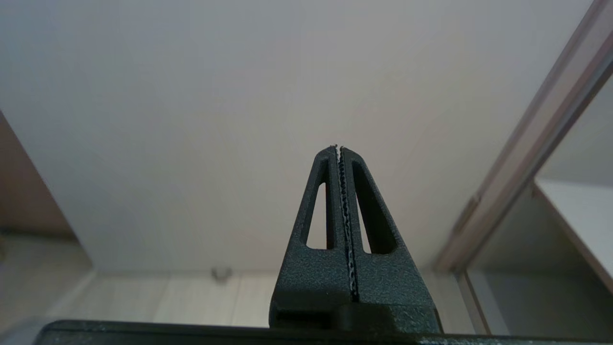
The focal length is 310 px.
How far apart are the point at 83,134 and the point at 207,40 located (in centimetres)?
29.0

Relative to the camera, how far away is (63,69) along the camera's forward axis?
0.457 m

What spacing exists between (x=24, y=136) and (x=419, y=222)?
30.02 inches

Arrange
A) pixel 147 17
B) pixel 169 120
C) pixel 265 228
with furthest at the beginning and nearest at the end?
pixel 265 228, pixel 169 120, pixel 147 17

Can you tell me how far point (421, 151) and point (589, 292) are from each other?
0.588 metres

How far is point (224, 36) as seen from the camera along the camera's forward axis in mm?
425

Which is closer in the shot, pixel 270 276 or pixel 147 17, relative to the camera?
pixel 147 17

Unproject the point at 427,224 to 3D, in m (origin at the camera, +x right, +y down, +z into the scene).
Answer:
(0.264, 0.113, 0.677)

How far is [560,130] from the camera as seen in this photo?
49.0 centimetres

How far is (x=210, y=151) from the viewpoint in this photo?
1.805 feet

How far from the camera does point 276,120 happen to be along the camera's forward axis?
509 mm

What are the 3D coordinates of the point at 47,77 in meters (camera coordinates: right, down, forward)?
(-0.394, -0.144, 0.466)

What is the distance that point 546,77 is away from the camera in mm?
460

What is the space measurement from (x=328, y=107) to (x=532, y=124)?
0.331m

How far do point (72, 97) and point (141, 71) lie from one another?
0.132m

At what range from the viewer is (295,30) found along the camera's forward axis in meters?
0.418

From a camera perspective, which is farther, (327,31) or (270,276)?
(270,276)

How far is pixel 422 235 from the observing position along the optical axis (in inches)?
27.66

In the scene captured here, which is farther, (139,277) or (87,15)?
(139,277)

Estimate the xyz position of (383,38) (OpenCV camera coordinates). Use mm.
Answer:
(104, -185, 425)

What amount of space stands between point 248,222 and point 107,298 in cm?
41.0

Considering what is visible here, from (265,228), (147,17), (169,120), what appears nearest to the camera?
(147,17)

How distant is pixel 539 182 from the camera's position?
1.820ft
